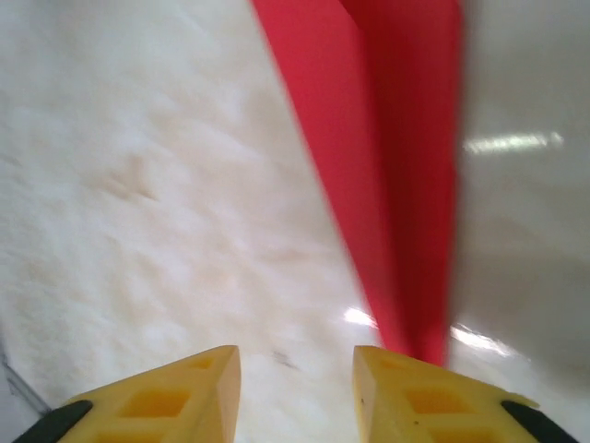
real distance point (156,303) to point (381,134): 17 centimeters
measured depth of point (381,134): 10 centimeters
lens-to-point (299,429) distance: 15 centimeters
estimated depth of point (156,303): 21 centimeters
